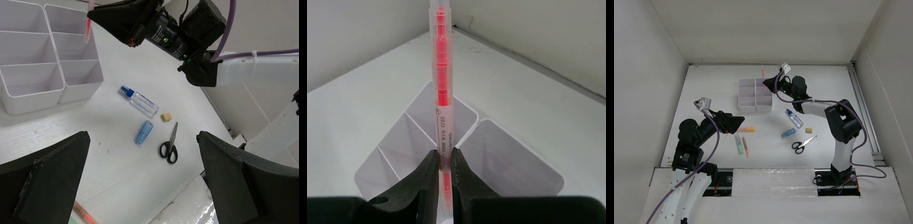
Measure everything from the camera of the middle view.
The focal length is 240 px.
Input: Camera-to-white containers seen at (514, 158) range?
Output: About 217 mm
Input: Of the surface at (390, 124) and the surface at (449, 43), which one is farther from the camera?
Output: The surface at (390, 124)
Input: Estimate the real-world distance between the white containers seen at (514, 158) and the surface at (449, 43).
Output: About 141 mm
